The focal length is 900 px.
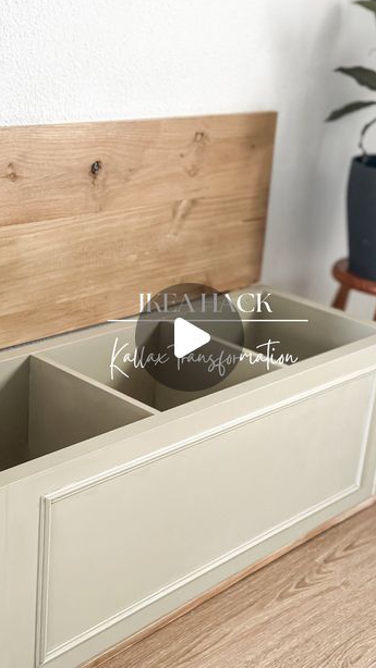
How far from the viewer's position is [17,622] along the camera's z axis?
4.73 ft

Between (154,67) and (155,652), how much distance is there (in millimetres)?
1212

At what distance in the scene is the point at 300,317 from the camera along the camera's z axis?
2.25m

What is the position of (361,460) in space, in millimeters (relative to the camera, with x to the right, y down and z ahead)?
(414, 303, 2143)

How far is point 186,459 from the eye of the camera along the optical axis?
164 centimetres

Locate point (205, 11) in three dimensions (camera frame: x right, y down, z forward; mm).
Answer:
(39, -731, 2034)

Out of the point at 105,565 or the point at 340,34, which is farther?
the point at 340,34

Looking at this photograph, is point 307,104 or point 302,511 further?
point 307,104

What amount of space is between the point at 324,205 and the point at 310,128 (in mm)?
250

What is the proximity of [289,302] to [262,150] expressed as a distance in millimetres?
396

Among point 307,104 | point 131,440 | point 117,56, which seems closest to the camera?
point 131,440

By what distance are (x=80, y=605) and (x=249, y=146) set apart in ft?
4.00

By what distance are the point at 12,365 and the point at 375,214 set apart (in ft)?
3.40

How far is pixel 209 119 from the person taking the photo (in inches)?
83.2

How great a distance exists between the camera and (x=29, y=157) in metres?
1.74

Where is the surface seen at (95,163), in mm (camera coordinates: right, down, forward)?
(-193, -356, 1876)

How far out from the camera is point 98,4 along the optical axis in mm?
1802

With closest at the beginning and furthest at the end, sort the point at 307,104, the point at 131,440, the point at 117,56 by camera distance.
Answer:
the point at 131,440 → the point at 117,56 → the point at 307,104

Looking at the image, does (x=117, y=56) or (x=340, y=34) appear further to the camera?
(x=340, y=34)

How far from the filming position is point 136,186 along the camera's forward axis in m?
1.99

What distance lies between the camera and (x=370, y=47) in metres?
2.56

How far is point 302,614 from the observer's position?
5.96ft

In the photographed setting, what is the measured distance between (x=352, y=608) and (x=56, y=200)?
3.39 feet
